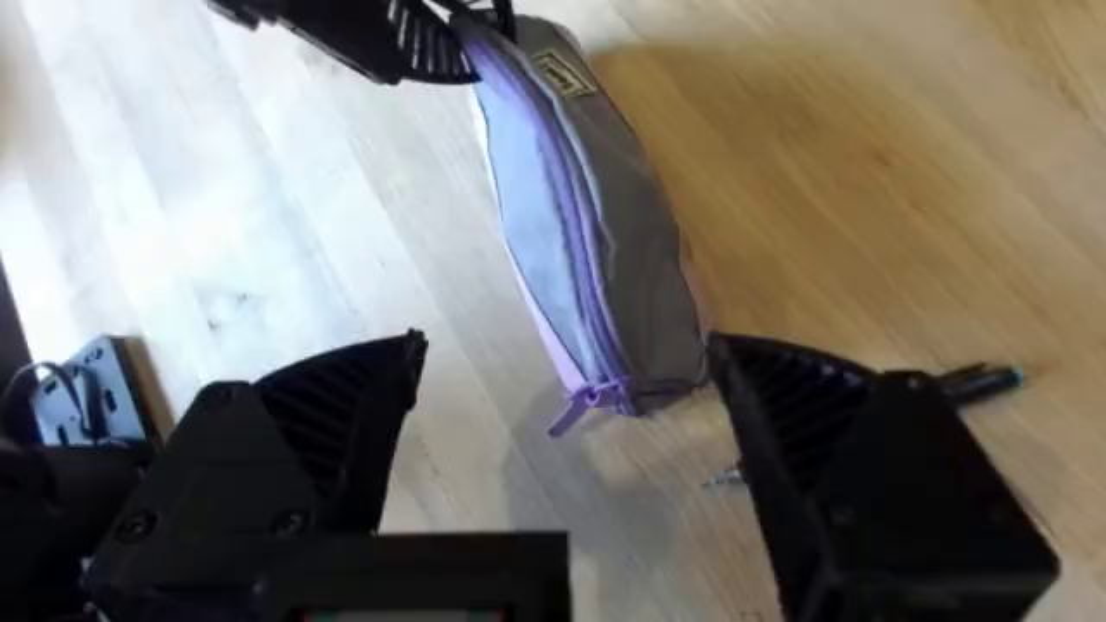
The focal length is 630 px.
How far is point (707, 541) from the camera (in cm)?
29.9
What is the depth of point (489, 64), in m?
0.28
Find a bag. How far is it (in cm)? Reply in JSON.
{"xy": [590, 227], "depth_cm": 25.5}
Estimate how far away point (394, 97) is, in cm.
40.7
